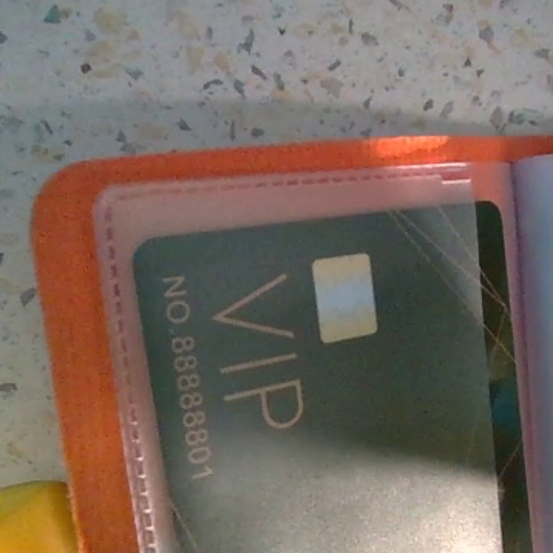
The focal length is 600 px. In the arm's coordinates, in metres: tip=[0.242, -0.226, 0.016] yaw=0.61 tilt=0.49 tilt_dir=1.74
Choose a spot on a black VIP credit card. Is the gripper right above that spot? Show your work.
Black VIP credit card: pixel (331, 436)
Spot straight below the gripper: (338, 516)
Offset right in the image ~ -0.003 m
Offset up in the image ~ 0.015 m
Image right, in the arm's axes = (cos(yaw), sin(yaw)) = (cos(0.61), sin(0.61)) = (0.820, 0.573)
Image up, in the arm's axes = (-sin(yaw), cos(yaw)) = (-0.573, 0.820)
Move = offset right * image right + offset up * image up = -0.003 * (0.820, 0.573) + 0.015 * (-0.573, 0.820) = (-0.011, 0.011) m
Target = tip + move = (0.242, -0.226) + (-0.011, 0.011) = (0.231, -0.215) m
Distance to move = sqrt((-0.011)**2 + 0.011**2) = 0.016 m
Lined up (within 0.02 m)? 0.016 < 0.02, so yes
